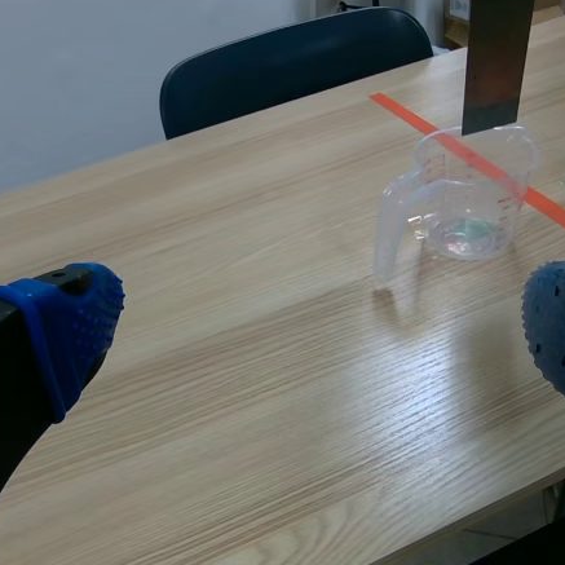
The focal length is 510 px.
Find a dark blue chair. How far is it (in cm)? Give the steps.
Pixel: (292, 62)
Edges: (159, 104), (418, 22)
Size in the image = sqrt((418 - 159)^2 + (104 - 22)^2) = 272 px
Actual size ≈ 42.2 cm
Distance from the camera = focal length * actual size / size in the image = 510 * 42.2 / 272 = 79.1 cm
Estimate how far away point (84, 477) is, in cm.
33.5
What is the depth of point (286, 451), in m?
0.33
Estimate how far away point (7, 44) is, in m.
0.79
